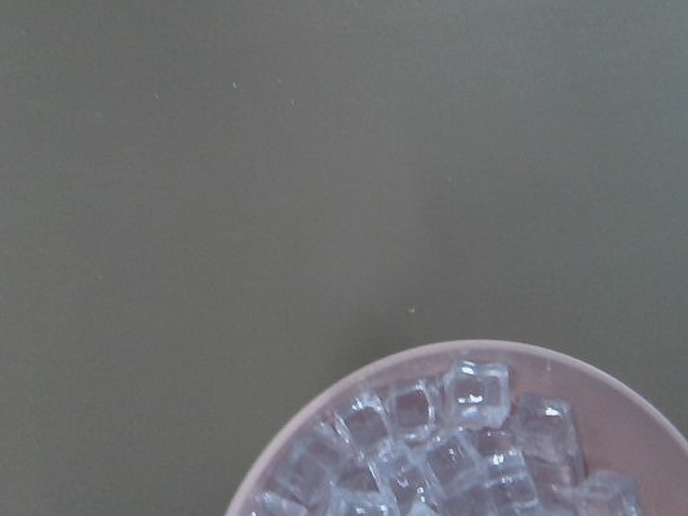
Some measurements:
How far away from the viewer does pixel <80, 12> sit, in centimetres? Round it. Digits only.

33

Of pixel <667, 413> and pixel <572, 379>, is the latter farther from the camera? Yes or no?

no

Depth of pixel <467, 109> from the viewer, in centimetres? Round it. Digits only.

35

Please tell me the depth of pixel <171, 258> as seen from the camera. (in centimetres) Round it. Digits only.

31

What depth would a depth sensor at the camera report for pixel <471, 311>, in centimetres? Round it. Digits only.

32

